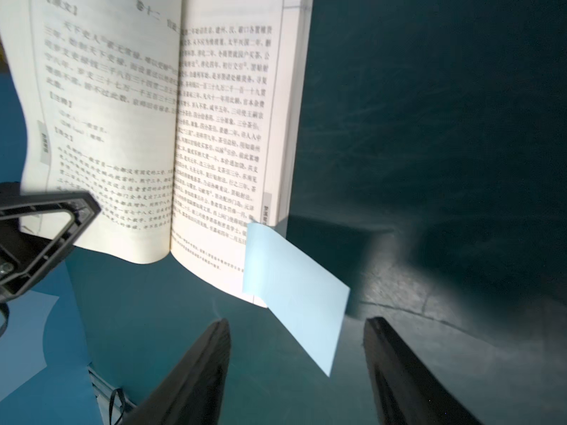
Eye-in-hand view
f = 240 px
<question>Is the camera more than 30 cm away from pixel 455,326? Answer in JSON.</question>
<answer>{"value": false}</answer>
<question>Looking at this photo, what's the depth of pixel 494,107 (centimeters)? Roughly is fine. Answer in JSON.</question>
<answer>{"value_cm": 8}</answer>
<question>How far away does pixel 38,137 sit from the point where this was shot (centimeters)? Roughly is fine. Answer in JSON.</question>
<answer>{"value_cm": 16}</answer>
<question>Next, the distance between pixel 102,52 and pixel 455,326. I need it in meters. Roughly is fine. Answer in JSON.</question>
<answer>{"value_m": 0.22}</answer>
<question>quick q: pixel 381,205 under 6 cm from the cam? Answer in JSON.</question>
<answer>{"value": false}</answer>
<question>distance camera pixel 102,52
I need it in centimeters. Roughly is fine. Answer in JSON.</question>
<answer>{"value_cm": 13}</answer>
